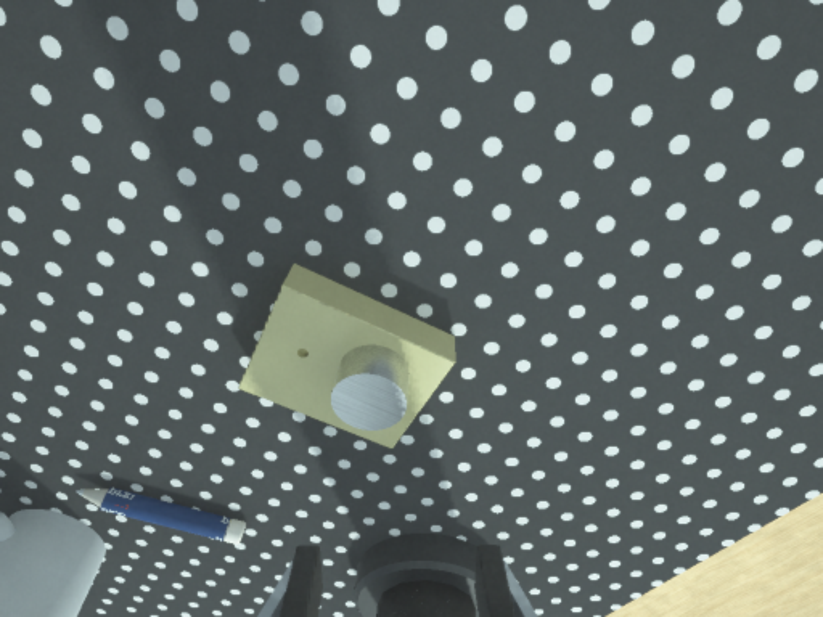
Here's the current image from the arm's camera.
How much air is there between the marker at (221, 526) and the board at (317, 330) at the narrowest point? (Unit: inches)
4.6in

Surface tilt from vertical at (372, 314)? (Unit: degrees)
1 degree

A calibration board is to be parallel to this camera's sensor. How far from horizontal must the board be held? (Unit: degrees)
33 degrees

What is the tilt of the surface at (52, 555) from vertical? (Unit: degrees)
6 degrees

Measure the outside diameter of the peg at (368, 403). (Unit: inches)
1.2in

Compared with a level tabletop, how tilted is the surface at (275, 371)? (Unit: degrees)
0 degrees

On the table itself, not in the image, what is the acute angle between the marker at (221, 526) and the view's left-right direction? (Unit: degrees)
20 degrees

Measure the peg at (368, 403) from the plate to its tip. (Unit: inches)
0.7in

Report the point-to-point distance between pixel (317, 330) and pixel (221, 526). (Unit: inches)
6.5in

